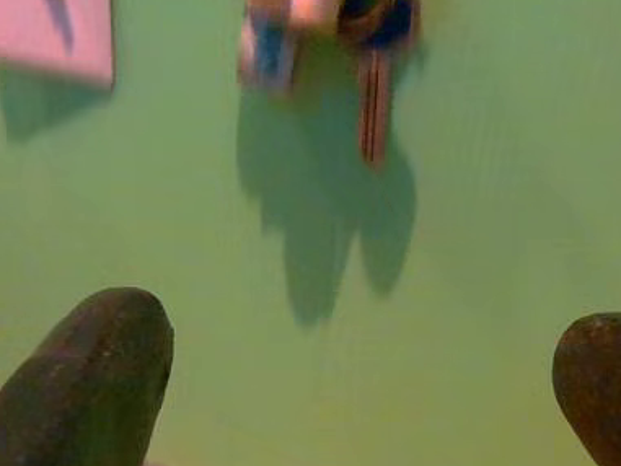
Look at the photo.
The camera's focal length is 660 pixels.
Q: depth check: the spot at [561, 83] vs the spot at [256, 167], which is farther
A: The spot at [256, 167].
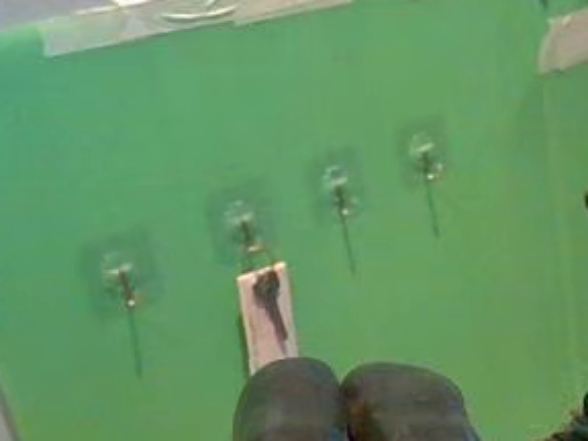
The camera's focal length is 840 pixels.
Q: depth check: the spot at [413, 45] vs the spot at [223, 137], which is farther
A: The spot at [413, 45].
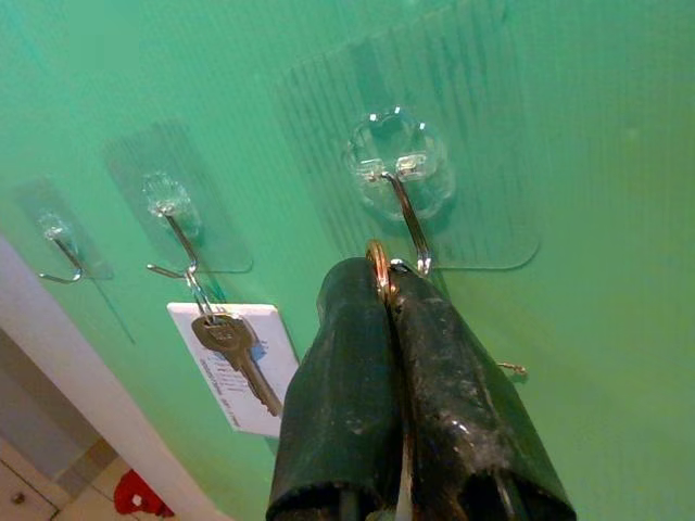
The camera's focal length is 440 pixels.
Q: depth check: the spot at [130, 30] vs the spot at [672, 206], which is farther
A: The spot at [130, 30].
